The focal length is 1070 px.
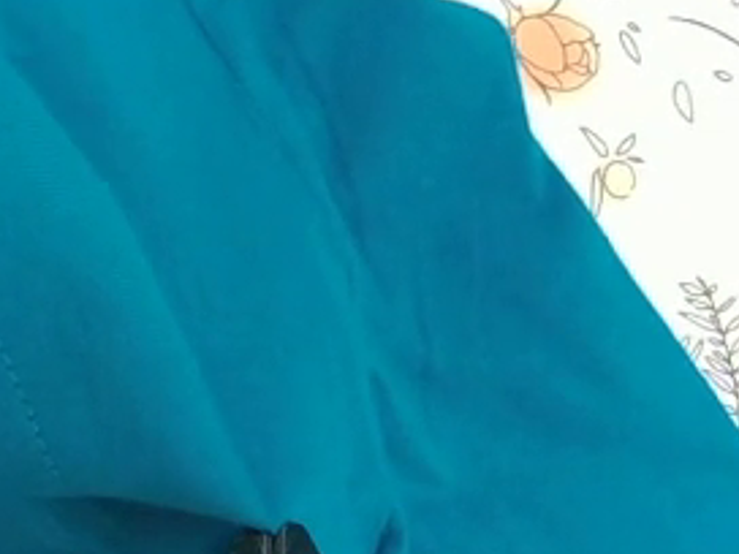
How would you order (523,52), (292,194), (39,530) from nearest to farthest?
(39,530), (292,194), (523,52)

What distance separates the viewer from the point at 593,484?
0.210 meters

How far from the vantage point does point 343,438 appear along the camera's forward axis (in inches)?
7.55

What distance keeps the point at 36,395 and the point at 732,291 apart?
0.513 feet

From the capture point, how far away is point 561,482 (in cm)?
20.8

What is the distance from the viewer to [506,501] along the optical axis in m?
0.203

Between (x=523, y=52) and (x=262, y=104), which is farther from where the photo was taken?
(x=523, y=52)

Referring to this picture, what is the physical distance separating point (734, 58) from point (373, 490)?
124 mm

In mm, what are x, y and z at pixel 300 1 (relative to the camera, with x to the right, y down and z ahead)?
(-13, -51, 206)

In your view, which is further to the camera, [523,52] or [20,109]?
[523,52]

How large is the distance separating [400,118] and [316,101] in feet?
0.053

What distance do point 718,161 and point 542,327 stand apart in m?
0.058

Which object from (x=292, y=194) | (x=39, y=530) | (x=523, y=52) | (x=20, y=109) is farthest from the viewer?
(x=523, y=52)

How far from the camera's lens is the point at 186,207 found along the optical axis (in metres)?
0.194

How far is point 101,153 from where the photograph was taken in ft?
0.622

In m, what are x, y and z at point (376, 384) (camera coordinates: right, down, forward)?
(0.001, 0.020, 0.201)

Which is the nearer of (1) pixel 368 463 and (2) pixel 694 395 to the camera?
(1) pixel 368 463

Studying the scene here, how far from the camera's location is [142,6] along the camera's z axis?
0.201m

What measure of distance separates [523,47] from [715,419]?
0.280 ft

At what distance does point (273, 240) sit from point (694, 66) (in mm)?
102

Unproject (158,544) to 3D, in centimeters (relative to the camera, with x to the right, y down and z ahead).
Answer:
(-3.6, 4.5, 17.6)

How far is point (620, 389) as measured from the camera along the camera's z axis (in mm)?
215

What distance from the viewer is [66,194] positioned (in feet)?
0.435
